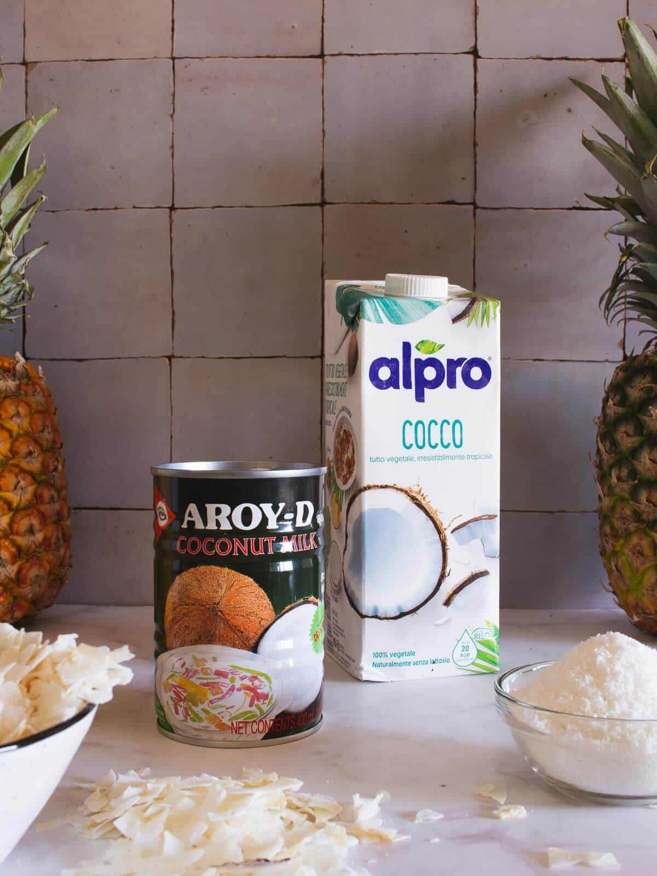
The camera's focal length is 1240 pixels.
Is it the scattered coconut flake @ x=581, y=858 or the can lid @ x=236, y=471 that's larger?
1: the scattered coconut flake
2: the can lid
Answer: 2
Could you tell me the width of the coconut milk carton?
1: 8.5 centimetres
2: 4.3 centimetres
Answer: 1
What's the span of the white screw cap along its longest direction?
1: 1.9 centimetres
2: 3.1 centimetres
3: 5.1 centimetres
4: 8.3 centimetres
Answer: 2
